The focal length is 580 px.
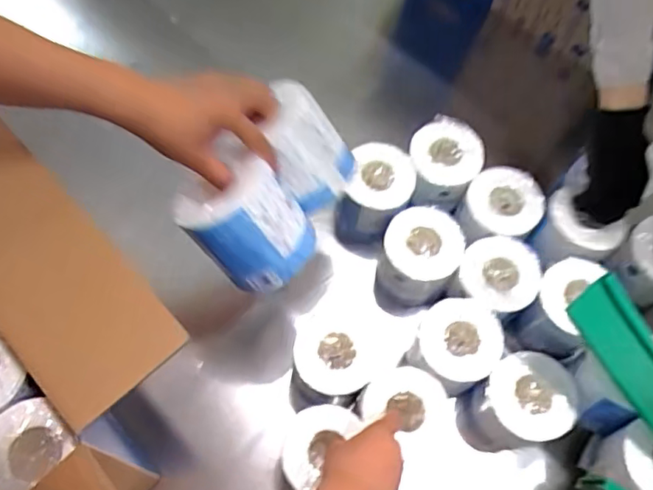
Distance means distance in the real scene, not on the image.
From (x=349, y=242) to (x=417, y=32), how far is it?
16.92 inches

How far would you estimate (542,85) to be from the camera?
40.84 inches

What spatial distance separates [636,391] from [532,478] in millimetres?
221

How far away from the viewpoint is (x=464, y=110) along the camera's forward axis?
1.010m

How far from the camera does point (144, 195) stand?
837 mm

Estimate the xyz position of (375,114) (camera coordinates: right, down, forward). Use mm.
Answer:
(102, -272, 1209)

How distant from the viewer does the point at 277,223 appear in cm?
54.0

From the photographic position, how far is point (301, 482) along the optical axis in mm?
609

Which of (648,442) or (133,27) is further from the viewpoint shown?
(133,27)

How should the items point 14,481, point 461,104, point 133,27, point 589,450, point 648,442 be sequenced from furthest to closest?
point 133,27 → point 461,104 → point 589,450 → point 648,442 → point 14,481

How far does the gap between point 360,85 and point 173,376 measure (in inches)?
28.21

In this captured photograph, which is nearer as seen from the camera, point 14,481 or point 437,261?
point 14,481

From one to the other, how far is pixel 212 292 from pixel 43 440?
0.401m

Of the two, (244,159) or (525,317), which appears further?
(525,317)

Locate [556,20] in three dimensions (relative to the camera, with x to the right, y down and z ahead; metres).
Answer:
(0.381, -0.371, 0.960)

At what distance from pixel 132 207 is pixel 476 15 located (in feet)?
2.347

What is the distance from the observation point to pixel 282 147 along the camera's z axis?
1.854 ft

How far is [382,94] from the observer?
114.8cm

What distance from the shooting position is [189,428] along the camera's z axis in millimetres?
740

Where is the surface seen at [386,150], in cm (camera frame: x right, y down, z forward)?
(8.0, -12.6, 77.3)

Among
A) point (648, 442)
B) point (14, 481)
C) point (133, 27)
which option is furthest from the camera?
point (133, 27)

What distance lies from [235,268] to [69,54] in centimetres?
23.0

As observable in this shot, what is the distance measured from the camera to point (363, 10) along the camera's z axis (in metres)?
1.023
